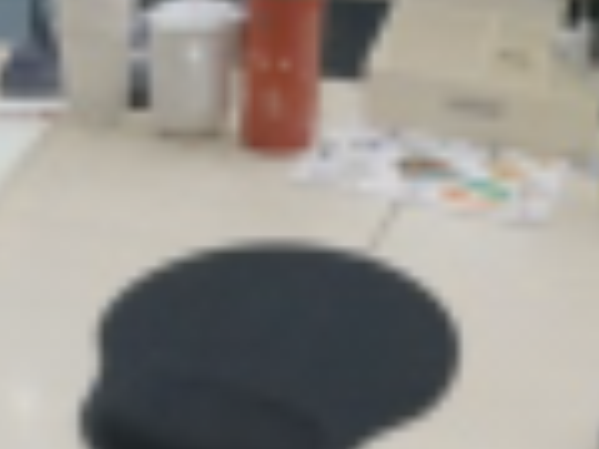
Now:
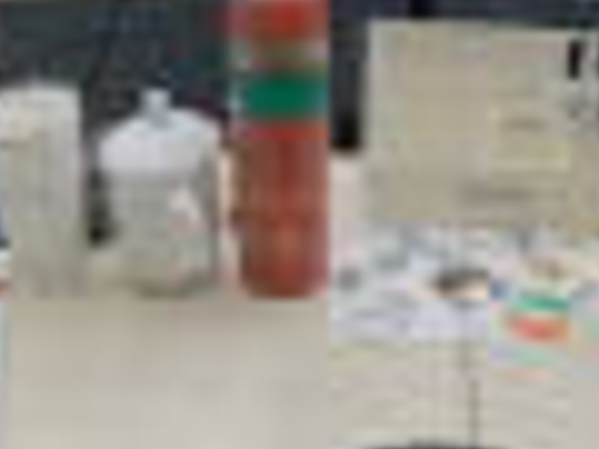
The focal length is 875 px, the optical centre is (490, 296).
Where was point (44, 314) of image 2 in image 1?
[79, 138]
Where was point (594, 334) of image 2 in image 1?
[519, 214]
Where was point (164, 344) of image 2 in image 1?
[157, 165]
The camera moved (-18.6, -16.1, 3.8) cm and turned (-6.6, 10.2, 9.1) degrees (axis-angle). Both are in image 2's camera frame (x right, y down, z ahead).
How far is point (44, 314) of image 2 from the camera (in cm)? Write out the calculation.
Match in image 1: (79, 138)
Lens distortion: too large to triangulate
Depth by eye ~ 57.6 cm
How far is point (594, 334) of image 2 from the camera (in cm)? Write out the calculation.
Match in image 1: (519, 214)
Lens distortion: small
Without the rotation = (519, 214) rotated by (6.6, -10.2, -9.1) degrees = (340, 118)
Shift in x = 340 - 594 = -254 px
Pixels from centre = 340 - 490 = -150 px
Depth = (focal length * move right - pixels from centre * move ahead) / shift = (875 * (-18.6) - (-150) * 3.8) / (-254) = (-16275 - (-570)) / (-254) = -15705 / (-254) = 61.8 cm
